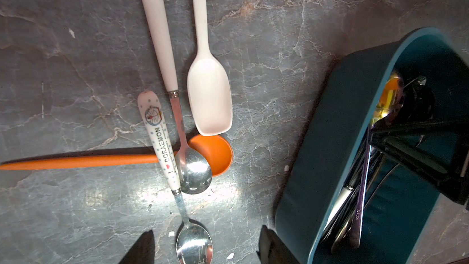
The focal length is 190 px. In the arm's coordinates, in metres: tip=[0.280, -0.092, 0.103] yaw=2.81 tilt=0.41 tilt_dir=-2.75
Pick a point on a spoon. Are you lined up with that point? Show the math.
Spoon: pixel (209, 89)
Spot straight below the gripper: (180, 176)
Offset right in the image ≈ 0.028 m
Offset up in the image ≈ 0.070 m
Image right, in the arm's axes = (cos(yaw), sin(yaw)) = (cos(2.81), sin(2.81)) = (-0.946, 0.326)
Image up, in the arm's axes = (-sin(yaw), cos(yaw)) = (-0.326, -0.946)
Move = offset right * image right + offset up * image up = 0.028 * (-0.946, 0.326) + 0.070 * (-0.326, -0.946) = (-0.049, -0.057) m
Goal = tip + move = (0.280, -0.092) + (-0.049, -0.057) = (0.231, -0.149) m
Length of the move = sqrt((-0.049)^2 + (-0.057)^2) = 0.075 m
Lined up (within 0.02 m)? 0.075 >= 0.02, so no
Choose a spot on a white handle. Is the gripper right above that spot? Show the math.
White handle: pixel (150, 108)
Spot straight below the gripper: (180, 176)
Offset right in the image ≈ -0.021 m
Offset up in the image ≈ 0.057 m
Image right, in the arm's axes = (cos(yaw), sin(yaw)) = (cos(2.81), sin(2.81)) = (-0.946, 0.326)
Image up, in the arm's axes = (-sin(yaw), cos(yaw)) = (-0.326, -0.946)
Move = offset right * image right + offset up * image up = -0.021 * (-0.946, 0.326) + 0.057 * (-0.326, -0.946) = (0.001, -0.061) m
Goal = tip + move = (0.280, -0.092) + (0.001, -0.061) = (0.281, -0.153) m
Length of the move = sqrt(0.001^2 + (-0.061)^2) = 0.061 m
Lined up (within 0.02 m)? 0.061 >= 0.02, so no
